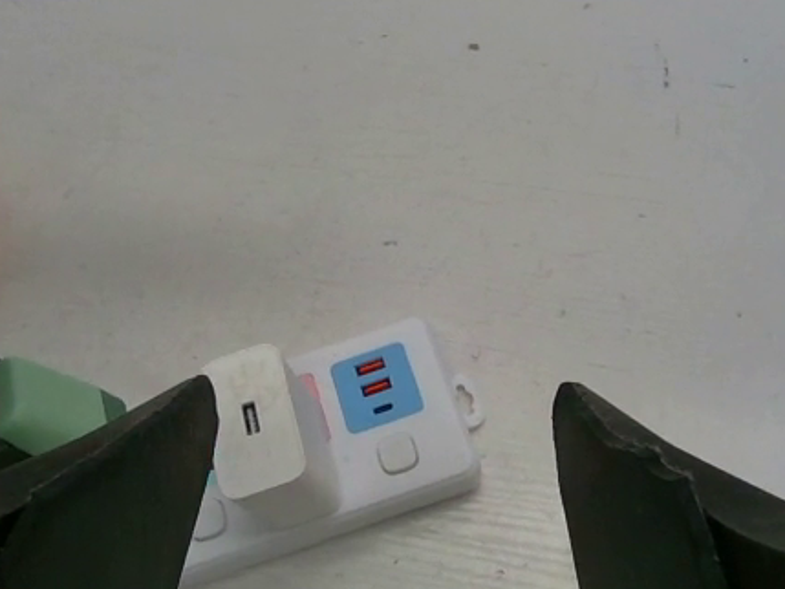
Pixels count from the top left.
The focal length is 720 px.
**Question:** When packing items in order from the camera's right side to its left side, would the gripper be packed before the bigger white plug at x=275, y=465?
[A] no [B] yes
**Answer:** B

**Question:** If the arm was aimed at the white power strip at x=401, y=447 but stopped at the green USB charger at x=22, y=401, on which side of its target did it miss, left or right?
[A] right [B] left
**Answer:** B

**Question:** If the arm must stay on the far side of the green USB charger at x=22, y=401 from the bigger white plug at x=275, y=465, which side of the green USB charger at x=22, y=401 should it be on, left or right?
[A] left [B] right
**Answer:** A

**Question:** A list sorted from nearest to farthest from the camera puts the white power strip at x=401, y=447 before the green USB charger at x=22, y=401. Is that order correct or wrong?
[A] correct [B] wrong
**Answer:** B

